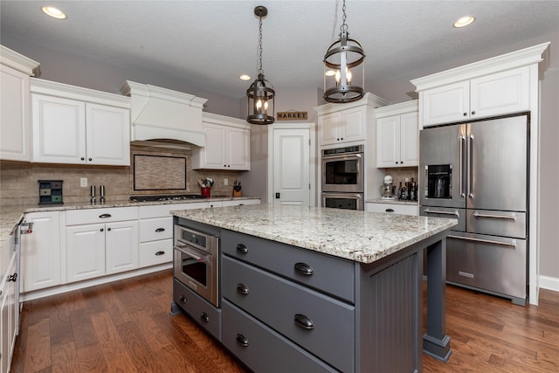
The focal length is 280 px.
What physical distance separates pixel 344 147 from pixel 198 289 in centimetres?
285

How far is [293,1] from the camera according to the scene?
238 cm

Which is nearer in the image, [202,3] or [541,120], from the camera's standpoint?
[202,3]

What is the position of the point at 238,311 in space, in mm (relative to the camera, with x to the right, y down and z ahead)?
(-246, 757, 1671)

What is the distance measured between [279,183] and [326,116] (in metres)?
1.29

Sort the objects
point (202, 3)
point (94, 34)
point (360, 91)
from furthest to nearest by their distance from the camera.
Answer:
1. point (94, 34)
2. point (202, 3)
3. point (360, 91)

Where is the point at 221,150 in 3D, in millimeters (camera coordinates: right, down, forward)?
(-961, -593, 4562)

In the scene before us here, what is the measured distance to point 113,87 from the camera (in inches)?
145

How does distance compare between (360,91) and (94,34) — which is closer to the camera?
(360,91)

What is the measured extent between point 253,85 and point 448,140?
2.16 meters

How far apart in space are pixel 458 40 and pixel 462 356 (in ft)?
10.1

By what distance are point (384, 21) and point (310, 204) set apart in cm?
265

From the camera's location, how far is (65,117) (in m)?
3.04

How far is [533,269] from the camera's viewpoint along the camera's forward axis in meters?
2.53

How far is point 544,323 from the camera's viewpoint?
7.23 feet

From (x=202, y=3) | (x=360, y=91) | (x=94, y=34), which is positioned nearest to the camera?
(x=360, y=91)

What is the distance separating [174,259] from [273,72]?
9.46 feet

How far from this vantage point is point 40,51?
314 cm

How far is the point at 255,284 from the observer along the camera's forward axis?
1539 mm

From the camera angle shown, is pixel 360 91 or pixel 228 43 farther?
pixel 228 43

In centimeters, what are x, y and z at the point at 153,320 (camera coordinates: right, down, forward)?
(-105, 111, 228)

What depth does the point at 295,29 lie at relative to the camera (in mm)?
2818

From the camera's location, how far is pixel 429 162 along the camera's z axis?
309 cm
